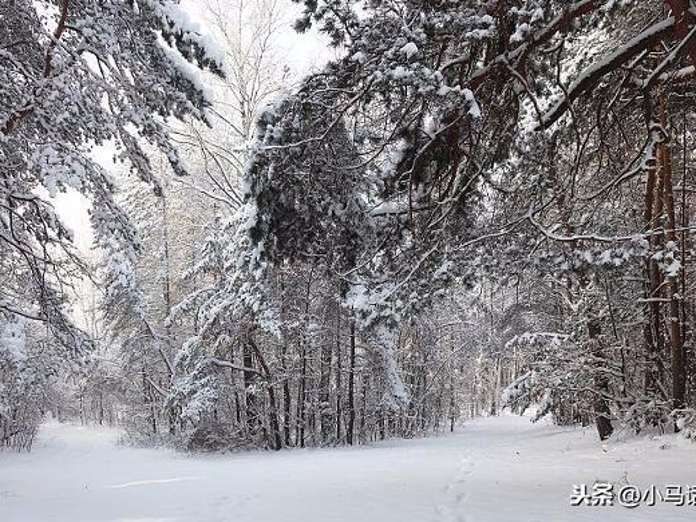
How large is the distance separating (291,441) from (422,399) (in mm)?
7651

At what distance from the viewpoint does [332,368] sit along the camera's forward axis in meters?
19.2

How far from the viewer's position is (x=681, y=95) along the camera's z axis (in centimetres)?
735

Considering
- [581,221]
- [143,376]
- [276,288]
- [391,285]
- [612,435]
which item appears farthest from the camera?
[143,376]

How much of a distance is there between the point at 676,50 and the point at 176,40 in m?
5.79

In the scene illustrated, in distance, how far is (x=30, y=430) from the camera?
2436 centimetres

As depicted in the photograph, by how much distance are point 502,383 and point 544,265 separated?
42933 millimetres

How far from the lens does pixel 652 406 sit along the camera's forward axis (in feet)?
37.8

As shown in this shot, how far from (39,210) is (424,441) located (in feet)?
51.5

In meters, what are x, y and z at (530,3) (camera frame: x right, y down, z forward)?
(1.69, -2.38, 5.52)

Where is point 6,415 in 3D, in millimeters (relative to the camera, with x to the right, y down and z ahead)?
(-9619, 4347, 16530)

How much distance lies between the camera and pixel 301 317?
55.3ft

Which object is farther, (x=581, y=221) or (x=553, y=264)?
(x=581, y=221)

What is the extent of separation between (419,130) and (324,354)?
13674 mm

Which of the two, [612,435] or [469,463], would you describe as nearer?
[469,463]

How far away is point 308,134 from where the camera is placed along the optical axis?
657 centimetres

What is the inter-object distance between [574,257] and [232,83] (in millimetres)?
11271

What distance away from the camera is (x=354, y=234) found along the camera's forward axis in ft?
24.1

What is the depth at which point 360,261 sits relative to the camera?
26.5 feet

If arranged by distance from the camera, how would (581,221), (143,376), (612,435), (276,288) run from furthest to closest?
(143,376) > (276,288) > (612,435) > (581,221)

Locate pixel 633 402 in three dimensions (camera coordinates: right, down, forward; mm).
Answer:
(5975, 2955, 12541)

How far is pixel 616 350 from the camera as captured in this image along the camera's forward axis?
40.7 feet

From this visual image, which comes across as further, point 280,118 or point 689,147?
point 689,147
